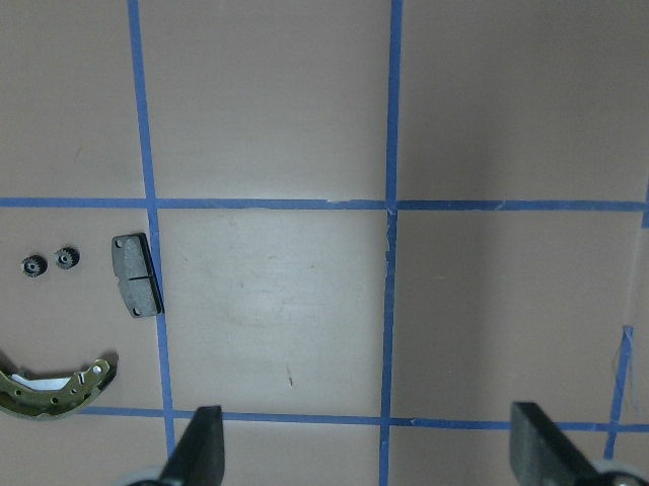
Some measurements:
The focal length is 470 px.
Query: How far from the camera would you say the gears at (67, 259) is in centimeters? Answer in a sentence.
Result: It's about 48.8 cm away.
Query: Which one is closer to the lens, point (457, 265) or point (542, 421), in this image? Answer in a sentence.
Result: Point (542, 421) is closer.
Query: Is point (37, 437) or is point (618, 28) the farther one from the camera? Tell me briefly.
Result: Point (37, 437), by depth.
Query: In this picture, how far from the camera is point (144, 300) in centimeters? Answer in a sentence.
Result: Its depth is about 49.0 cm.
